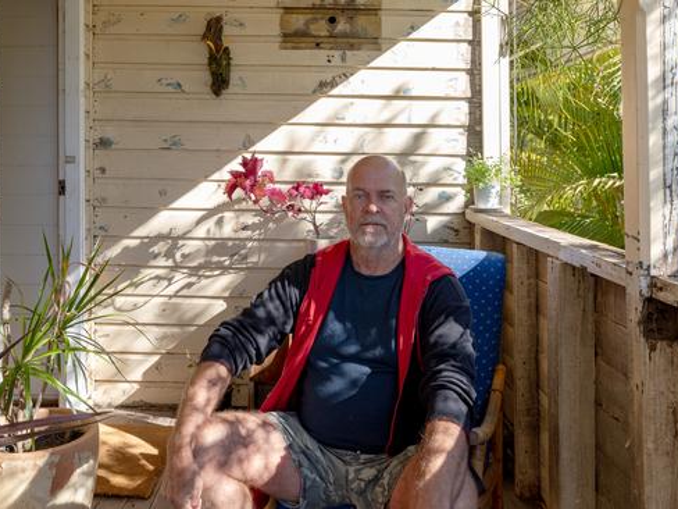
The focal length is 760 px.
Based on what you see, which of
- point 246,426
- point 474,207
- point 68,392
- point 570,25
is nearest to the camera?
point 246,426

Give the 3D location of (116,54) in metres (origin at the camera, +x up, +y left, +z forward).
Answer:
(0.92, 1.03, 3.47)

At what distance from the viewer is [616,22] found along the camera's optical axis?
2.74m

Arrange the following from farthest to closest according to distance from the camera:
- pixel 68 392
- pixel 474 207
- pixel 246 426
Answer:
pixel 474 207, pixel 68 392, pixel 246 426

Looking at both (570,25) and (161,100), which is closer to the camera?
(570,25)

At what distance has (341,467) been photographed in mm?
1875

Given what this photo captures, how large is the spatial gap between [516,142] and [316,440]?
2166mm

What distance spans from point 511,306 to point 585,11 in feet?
3.63

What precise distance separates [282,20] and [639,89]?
7.01 feet

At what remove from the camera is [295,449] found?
1.84 metres

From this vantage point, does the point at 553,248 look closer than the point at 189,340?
Yes

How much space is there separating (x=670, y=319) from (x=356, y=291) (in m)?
0.77

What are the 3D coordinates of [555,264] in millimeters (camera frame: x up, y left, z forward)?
(-30, -625, 2249)

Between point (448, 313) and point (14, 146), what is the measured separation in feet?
8.32

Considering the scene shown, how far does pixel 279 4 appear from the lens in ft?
11.4

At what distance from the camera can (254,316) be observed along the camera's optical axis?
2.05 metres

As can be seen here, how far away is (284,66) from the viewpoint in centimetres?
348

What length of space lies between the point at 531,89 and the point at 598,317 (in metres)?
1.73

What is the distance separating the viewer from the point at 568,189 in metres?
3.04

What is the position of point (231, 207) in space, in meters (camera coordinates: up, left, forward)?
(0.22, 0.50, 3.53)

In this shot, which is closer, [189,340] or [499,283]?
[499,283]

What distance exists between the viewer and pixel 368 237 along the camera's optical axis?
80.1 inches

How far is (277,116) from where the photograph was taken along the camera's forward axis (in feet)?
11.5
